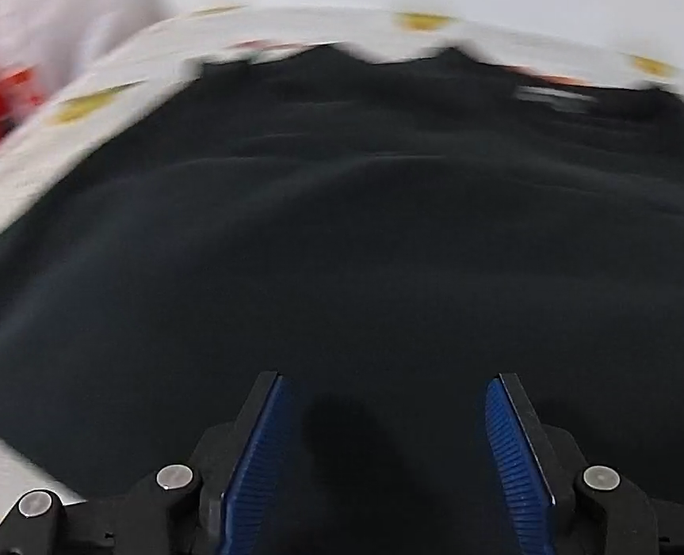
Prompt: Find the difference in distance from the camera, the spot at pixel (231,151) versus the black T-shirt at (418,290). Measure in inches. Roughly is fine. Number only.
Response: 3

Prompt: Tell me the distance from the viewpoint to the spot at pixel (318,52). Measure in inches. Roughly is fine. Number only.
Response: 14

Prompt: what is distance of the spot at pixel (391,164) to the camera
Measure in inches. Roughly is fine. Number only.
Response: 9

